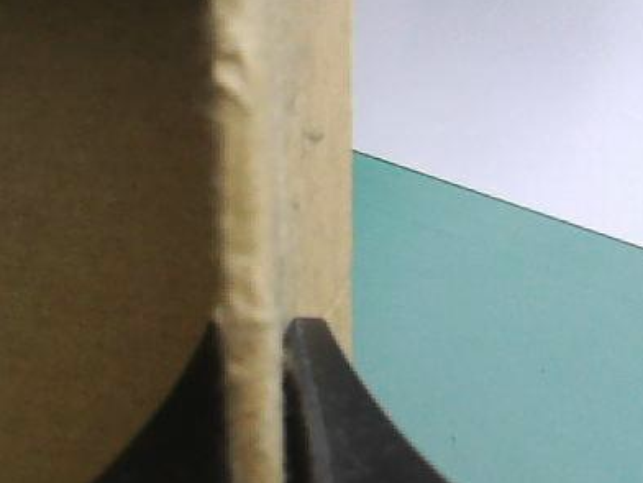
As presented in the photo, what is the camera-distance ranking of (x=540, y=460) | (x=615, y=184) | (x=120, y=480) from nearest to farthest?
(x=120, y=480) < (x=540, y=460) < (x=615, y=184)

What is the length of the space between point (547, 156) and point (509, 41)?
1.266ft

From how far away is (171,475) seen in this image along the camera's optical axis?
79 mm

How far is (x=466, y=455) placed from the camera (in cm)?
57.6

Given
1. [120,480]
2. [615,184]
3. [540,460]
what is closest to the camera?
[120,480]

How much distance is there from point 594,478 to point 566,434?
3.2cm

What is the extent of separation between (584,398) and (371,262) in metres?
0.179

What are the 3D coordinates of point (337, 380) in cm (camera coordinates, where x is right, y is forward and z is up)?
(0.2, 10.0, -1.7)

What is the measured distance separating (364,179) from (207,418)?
61.9cm

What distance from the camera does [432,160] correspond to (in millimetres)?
1828

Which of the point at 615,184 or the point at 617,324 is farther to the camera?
the point at 615,184

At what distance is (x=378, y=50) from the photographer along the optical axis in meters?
2.025

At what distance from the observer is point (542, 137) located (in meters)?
1.887

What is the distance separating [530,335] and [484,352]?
0.039 m

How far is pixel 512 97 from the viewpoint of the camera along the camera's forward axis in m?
1.954

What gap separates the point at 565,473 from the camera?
0.574 metres

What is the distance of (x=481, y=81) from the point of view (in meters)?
1.980

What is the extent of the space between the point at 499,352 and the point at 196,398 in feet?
1.806

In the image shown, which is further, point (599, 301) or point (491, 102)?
point (491, 102)

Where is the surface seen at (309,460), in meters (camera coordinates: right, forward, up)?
(-0.001, 0.086, -0.022)

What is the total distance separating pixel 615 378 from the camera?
2.026 ft

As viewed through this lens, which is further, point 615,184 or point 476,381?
point 615,184

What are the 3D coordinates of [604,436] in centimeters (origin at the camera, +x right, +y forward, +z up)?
(19.2, 59.3, -13.1)
